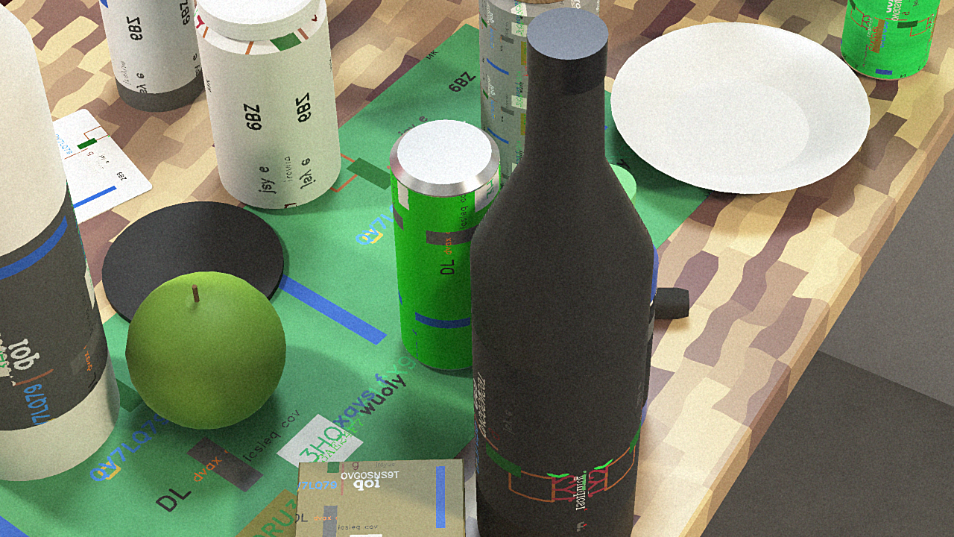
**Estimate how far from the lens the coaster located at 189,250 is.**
About 101.2 cm from the camera.

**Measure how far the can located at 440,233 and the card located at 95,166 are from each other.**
Approximately 28.1 cm.

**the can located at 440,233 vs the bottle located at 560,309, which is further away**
I think the can.

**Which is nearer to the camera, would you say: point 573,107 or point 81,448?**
Point 573,107 is closer.

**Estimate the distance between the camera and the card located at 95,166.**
Roughly 106.6 cm from the viewpoint.

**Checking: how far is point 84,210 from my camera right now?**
That's 104.1 cm.

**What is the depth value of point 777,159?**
Depth: 105.5 cm.

